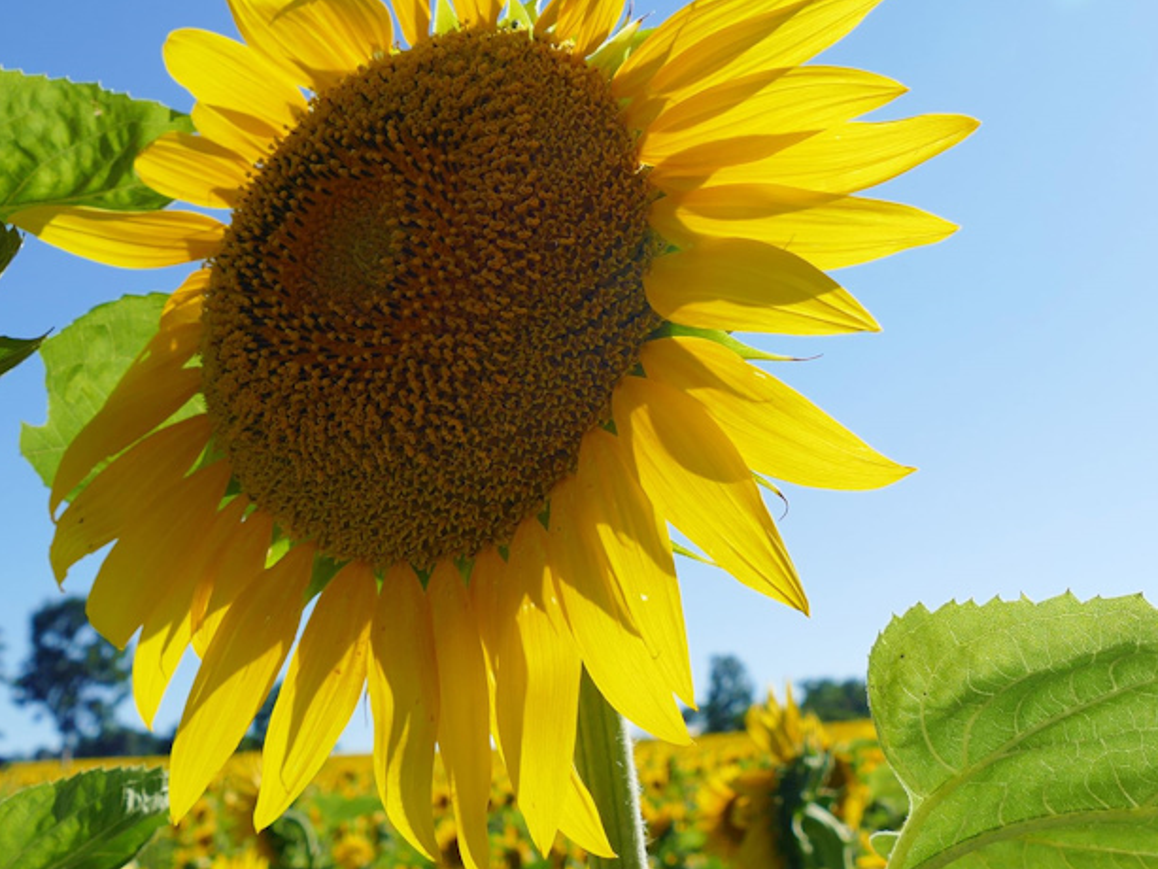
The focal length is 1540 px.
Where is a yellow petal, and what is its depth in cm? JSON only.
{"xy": [539, 692], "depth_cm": 34.2}
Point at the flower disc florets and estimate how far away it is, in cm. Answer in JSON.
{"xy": [431, 299], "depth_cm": 35.7}
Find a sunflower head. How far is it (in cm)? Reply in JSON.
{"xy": [476, 339], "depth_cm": 35.2}
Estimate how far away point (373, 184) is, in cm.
37.4
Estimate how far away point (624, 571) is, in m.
0.336
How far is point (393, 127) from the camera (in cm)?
37.4
